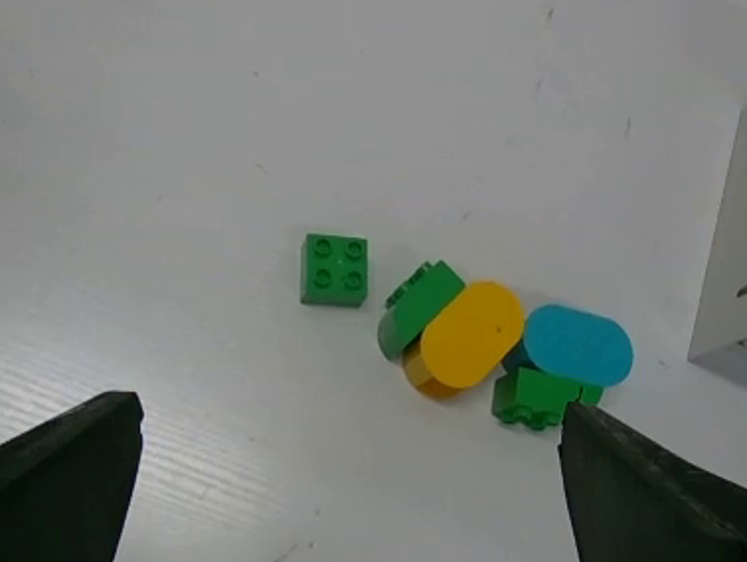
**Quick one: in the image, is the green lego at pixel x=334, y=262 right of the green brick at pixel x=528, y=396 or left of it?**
left

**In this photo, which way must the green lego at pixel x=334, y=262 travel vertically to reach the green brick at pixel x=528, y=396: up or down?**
down

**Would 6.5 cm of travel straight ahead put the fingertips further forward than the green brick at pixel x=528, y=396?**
No

